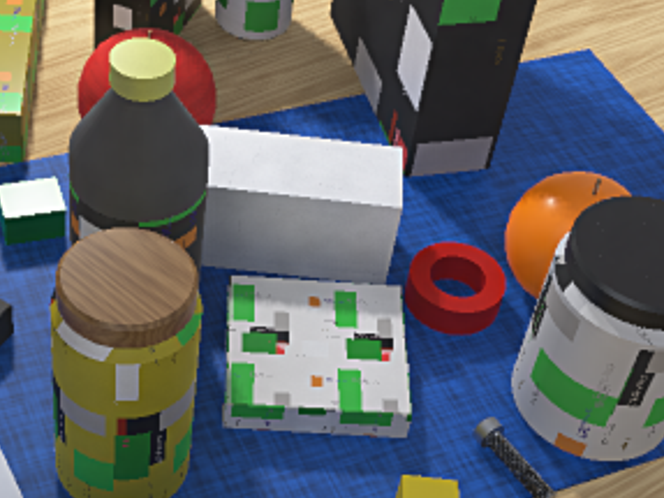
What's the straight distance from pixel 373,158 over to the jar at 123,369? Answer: Pixel 373,158 and the jar at 123,369 are 10 inches apart.
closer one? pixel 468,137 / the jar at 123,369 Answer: Comparing pixel 468,137 with the jar at 123,369, the nearer to the camera is the jar at 123,369.
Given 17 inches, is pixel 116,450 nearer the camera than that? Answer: No
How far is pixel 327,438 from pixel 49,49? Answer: The direct distance between pixel 327,438 and pixel 49,49 works out to 14 inches.
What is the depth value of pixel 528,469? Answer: Pixel 528,469 appears at a camera distance of 27 inches.
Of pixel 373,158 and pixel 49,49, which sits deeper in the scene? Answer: Comparing how far pixel 373,158 and pixel 49,49 are from the camera, the farther is pixel 49,49.
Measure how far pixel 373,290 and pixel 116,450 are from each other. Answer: Pixel 373,290 and pixel 116,450 are 8 inches apart.
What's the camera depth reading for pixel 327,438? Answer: The depth of pixel 327,438 is 27 inches.
